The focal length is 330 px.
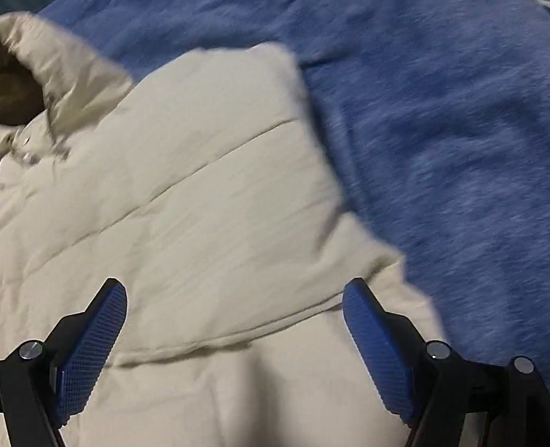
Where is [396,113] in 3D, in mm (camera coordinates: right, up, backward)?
(93, 80, -226)

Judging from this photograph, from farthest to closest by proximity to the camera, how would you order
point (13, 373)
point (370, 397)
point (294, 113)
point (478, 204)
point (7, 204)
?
point (7, 204)
point (294, 113)
point (478, 204)
point (370, 397)
point (13, 373)

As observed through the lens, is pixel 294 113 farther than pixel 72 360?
Yes

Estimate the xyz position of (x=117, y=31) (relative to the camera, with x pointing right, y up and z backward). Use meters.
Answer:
(-0.268, 0.333, -0.457)

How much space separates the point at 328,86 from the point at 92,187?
22.5 centimetres

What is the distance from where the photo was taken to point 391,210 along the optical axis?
7.85 inches

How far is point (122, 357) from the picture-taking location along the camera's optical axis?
0.628 feet

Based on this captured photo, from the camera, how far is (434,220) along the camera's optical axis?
177 millimetres

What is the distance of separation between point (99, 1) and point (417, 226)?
2.360ft

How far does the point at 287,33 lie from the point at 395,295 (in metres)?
0.300

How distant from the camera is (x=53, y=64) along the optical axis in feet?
0.850

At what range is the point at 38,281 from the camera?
234 millimetres

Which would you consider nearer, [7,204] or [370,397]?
[370,397]

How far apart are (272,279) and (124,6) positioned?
1.958 ft

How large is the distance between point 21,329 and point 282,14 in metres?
0.453

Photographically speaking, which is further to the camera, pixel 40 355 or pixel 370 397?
pixel 370 397

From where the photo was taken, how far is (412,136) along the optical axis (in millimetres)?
213

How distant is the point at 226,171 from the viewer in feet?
0.653

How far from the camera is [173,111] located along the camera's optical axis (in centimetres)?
24.7

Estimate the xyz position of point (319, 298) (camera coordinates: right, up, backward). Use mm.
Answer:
(23, -38, -163)

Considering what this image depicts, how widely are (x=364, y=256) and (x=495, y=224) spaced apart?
7.9cm

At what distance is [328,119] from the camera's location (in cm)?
24.7

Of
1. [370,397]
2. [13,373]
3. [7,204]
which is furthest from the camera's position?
[7,204]
